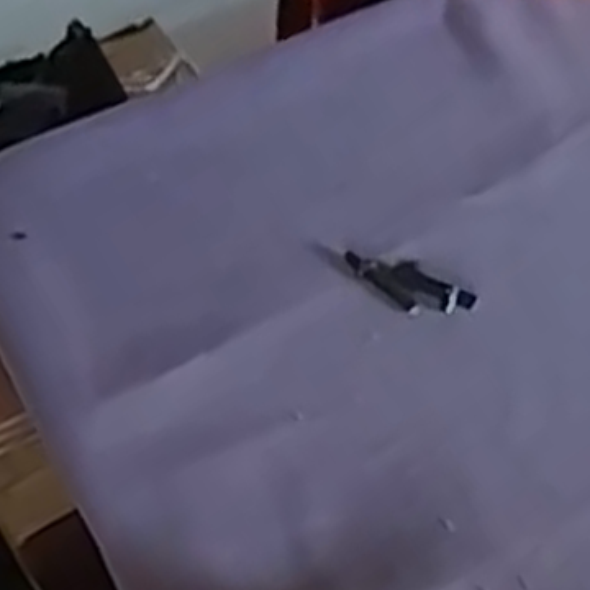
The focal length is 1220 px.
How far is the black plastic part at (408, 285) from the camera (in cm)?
44.2
